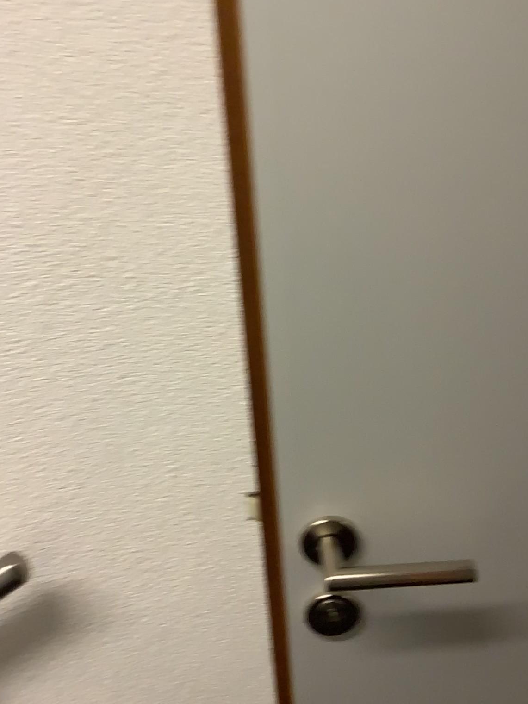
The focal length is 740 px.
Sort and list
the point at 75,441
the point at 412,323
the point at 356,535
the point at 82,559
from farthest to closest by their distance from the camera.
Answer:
the point at 82,559, the point at 75,441, the point at 356,535, the point at 412,323

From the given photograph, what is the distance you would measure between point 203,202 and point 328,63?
1.09 ft

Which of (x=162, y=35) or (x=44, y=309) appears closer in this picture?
(x=162, y=35)

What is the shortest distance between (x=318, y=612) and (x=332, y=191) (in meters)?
0.40

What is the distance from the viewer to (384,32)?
484 mm

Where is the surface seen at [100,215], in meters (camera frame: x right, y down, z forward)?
(-0.18, -0.15, 0.80)

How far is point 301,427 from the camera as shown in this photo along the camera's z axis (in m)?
0.63

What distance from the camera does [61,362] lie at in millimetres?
866

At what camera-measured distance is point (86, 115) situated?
748 millimetres

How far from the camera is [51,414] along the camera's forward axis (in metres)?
0.90

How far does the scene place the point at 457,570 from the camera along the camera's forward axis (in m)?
0.67

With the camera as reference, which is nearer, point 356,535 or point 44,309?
point 356,535

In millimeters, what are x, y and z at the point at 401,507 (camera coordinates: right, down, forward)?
(122, 138, 659)

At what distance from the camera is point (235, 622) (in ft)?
3.56

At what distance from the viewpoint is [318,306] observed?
1.88 feet

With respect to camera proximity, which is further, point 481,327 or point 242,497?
point 242,497

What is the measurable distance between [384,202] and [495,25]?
0.14 m

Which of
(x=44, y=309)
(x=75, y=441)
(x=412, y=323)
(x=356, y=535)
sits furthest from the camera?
(x=75, y=441)

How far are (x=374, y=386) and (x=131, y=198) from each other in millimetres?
355

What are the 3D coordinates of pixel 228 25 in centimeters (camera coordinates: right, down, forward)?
(-4, -33, 74)

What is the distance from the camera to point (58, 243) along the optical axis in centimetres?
80

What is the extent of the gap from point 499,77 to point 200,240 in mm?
404

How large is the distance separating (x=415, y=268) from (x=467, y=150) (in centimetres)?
9
